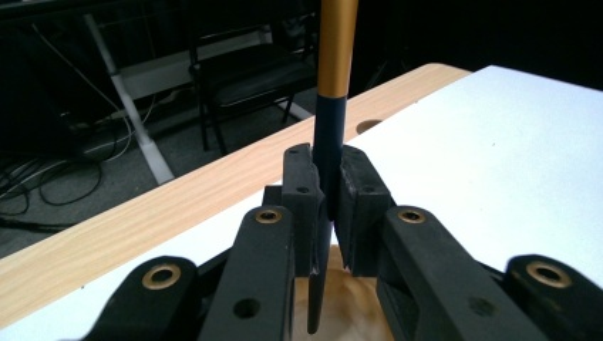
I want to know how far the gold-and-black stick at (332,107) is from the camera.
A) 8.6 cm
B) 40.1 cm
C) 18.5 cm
A) 8.6 cm
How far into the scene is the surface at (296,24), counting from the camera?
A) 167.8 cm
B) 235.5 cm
A) 167.8 cm
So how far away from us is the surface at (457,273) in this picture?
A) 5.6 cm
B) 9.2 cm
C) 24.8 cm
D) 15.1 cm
A) 5.6 cm
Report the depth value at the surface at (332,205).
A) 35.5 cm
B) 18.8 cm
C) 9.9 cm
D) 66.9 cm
C) 9.9 cm
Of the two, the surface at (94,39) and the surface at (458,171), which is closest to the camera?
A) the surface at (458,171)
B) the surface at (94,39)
A) the surface at (458,171)
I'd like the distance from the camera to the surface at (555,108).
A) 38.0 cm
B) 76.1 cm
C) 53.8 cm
A) 38.0 cm
